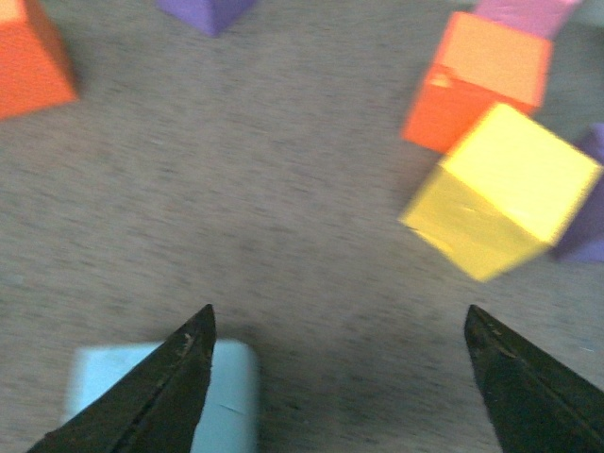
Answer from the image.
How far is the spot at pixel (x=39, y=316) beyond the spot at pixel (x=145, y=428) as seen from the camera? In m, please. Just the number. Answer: 0.123
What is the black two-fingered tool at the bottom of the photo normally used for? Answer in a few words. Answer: Gripping and picking up objects
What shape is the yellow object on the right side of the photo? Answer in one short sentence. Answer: The yellow object is shaped like a cube.
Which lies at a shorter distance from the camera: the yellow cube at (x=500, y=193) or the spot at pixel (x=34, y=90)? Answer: yellow cube at (x=500, y=193)
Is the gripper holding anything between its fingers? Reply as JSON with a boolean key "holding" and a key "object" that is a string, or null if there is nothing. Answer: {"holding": false, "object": null}
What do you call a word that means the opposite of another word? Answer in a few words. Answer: An antonym
